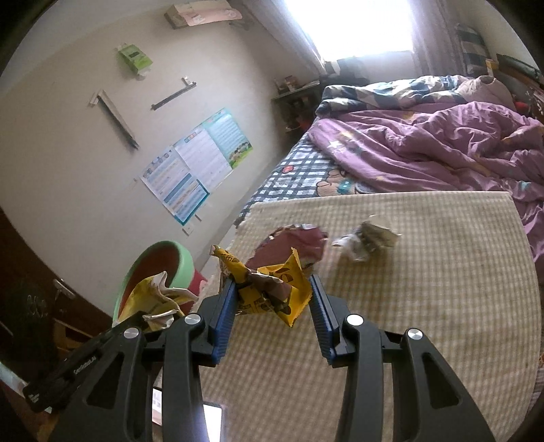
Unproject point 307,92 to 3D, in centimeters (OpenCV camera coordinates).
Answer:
(45.0, -176.1, 225.1)

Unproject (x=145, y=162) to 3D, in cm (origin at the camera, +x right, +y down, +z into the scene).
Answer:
(-96.1, -50.6, 131.4)

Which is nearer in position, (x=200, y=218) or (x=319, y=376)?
(x=319, y=376)

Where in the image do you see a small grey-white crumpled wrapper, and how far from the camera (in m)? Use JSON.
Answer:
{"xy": [366, 239], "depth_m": 0.249}

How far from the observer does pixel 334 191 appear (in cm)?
91.7

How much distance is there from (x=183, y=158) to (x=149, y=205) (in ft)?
1.61

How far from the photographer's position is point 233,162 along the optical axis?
1991mm

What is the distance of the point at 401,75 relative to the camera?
158.2 centimetres

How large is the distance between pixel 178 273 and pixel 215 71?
2.21 meters

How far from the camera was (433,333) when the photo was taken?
0.485 feet

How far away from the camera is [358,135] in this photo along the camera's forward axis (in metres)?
1.06

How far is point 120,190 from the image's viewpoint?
118.9 centimetres

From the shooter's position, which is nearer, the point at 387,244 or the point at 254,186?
the point at 387,244

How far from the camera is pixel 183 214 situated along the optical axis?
1.62 m

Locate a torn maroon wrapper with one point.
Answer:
(292, 245)

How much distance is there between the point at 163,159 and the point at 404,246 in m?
1.68

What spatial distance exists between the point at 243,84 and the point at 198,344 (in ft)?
8.43

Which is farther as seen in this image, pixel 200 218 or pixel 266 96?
pixel 266 96

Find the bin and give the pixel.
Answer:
(160, 268)

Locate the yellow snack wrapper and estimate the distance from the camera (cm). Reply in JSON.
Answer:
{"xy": [269, 289], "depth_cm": 10.4}

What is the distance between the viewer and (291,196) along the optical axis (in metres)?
1.01
